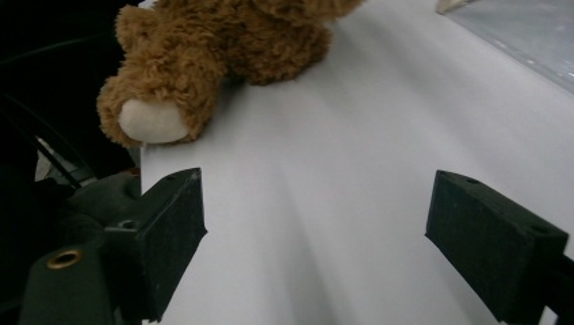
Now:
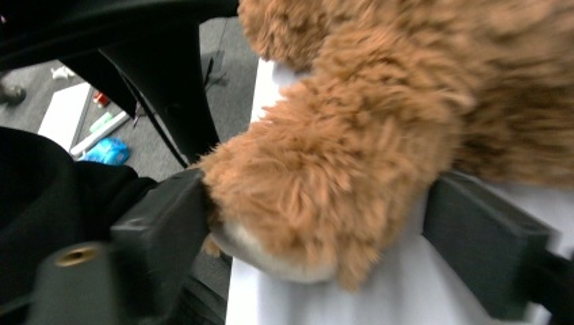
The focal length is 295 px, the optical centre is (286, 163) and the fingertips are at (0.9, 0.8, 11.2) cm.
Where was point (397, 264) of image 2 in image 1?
[217, 129]
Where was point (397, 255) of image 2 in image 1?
[215, 123]
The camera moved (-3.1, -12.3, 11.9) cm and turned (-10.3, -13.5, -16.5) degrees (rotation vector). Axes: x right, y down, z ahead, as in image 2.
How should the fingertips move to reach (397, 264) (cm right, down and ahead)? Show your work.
Same point in image 1: (217, 129)
Lens distortion: small
Without the rotation = (217, 129) rotated by (10.3, 13.5, 16.5) degrees = (306, 67)
Shift in y = 67 - 264 = -197 px
Pixels from centre = 67 - 163 = -96 px
Depth = (focal length * move down - pixels from centre * move ahead) / shift = (295 * (-12.3) - (-96) * 11.9) / (-197) = (-3628.5 - (-1142.4)) / (-197) = -2486.1 / (-197) = 12.6 cm
Right of the camera = (x - centre x) * depth / focal length = (397 - 286) * 12.6 / 295 = 4.7 cm
Down from the camera = (y - centre y) * depth / focal length = (264 - 163) * 12.6 / 295 = 4.3 cm
Offset = (right, down, depth) - fingertips = (4.7, 4.3, 12.6) - (0.9, 0.8, 11.2) = (3.8, 3.5, 1.4) cm
Between the fingers? no
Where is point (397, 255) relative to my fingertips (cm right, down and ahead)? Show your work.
Same point in image 1: (215, 123)
Lens distortion: small
Without the rotation = (215, 123) rotated by (10.3, 13.5, 16.5) degrees = (306, 60)
Shift in y = 60 - 255 = -195 px
Pixels from centre = 60 - 163 = -103 px
Depth = (focal length * move down - pixels from centre * move ahead) / shift = (295 * (-12.3) - (-103) * 11.9) / (-195) = (-3628.5 - (-1225.7)) / (-195) = -2402.8 / (-195) = 12.3 cm
Right of the camera = (x - centre x) * depth / focal length = (397 - 286) * 12.3 / 295 = 4.6 cm
Down from the camera = (y - centre y) * depth / focal length = (255 - 163) * 12.3 / 295 = 3.8 cm
Offset = (right, down, depth) - fingertips = (4.6, 3.8, 12.3) - (0.9, 0.8, 11.2) = (3.7, 3.0, 1.1) cm
Between the fingers? no
